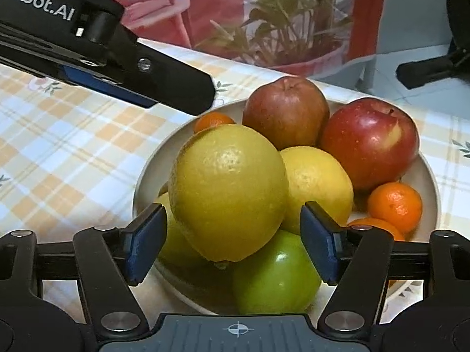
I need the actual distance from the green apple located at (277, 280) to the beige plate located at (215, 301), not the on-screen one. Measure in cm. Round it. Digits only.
4
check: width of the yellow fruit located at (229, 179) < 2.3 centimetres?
No.
